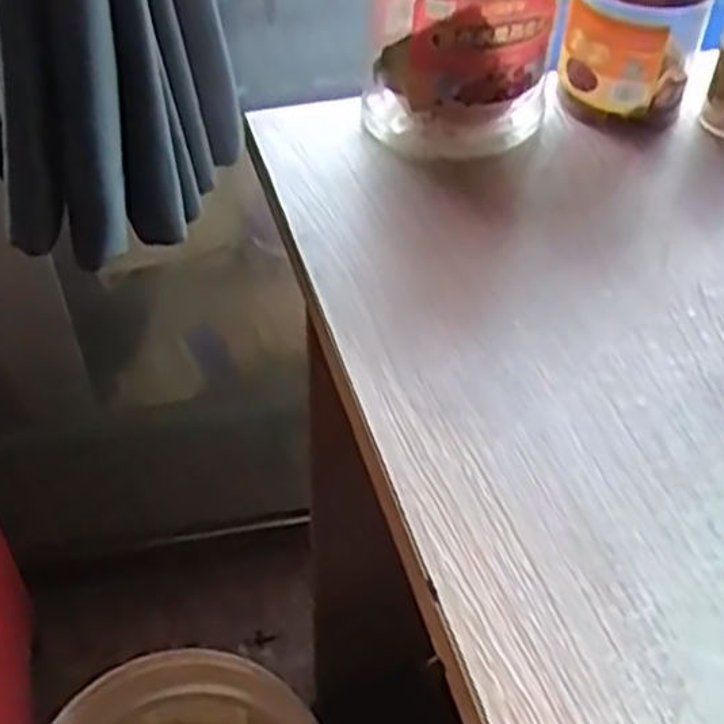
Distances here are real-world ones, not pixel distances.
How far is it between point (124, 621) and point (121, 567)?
0.063 m

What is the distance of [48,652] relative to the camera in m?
1.174

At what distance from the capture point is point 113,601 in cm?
118.5

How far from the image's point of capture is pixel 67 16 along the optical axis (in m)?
0.622

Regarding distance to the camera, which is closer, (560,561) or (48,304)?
(560,561)

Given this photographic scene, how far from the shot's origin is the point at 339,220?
59.2 cm

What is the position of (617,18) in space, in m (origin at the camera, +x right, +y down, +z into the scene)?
(0.158, -0.212, 0.615)

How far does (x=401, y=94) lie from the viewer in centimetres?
60.4

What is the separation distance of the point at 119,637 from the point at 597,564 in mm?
898

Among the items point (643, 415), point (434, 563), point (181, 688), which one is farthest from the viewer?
point (181, 688)

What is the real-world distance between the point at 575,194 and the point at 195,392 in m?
0.916

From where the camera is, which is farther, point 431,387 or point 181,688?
point 181,688

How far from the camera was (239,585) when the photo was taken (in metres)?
1.217

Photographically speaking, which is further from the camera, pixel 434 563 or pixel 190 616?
pixel 190 616

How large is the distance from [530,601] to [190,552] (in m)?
0.865

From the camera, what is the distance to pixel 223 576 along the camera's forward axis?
47.92 inches

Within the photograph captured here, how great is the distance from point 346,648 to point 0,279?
0.544 metres

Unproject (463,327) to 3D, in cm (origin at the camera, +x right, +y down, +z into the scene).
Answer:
(5.5, -1.9, 54.1)

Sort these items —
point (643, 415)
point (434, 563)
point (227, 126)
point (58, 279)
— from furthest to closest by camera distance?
point (58, 279) → point (227, 126) → point (643, 415) → point (434, 563)

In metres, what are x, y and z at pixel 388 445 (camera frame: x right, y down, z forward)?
(0.012, 0.039, 0.463)

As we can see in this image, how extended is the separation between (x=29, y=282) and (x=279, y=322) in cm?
49.3

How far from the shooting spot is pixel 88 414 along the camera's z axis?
138.9 centimetres

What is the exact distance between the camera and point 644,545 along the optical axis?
42.4 cm
